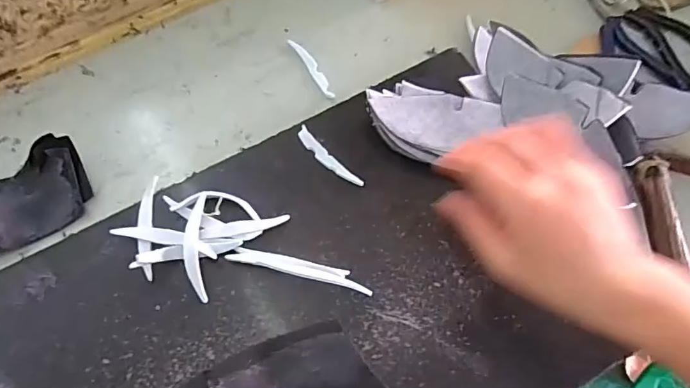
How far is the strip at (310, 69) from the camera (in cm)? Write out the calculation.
Opposite edges: (293, 40), (333, 99)
True size ≈ 7.2 cm
Size in the image = √((333 − 293)² + (99 − 40)²) = 71 px
Focal length ≈ 460 px
Distance = focal length × true size / size in the image = 460 × 7.2 / 71 = 46.6 cm
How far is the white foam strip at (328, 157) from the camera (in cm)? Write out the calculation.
Opposite edges: (300, 128), (362, 187)
True size ≈ 7.3 cm
Size in the image = √((362 − 300)² + (187 − 128)²) = 86 px
Distance = focal length × true size / size in the image = 460 × 7.3 / 86 = 39.0 cm
